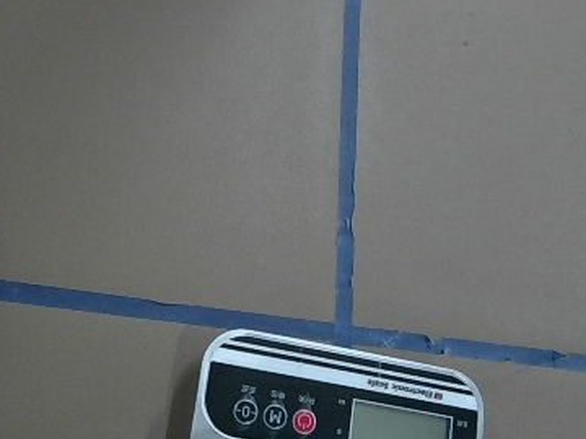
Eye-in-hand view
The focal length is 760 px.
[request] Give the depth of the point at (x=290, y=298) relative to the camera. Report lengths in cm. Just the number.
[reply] 39.0
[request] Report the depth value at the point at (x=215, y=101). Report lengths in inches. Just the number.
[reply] 16.1
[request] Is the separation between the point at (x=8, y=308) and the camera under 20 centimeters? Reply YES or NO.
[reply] NO.
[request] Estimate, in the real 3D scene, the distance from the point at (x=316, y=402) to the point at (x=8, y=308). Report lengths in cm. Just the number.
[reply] 15.2
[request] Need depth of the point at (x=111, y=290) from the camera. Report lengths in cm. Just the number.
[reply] 36.1
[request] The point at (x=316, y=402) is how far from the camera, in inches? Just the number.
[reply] 14.1
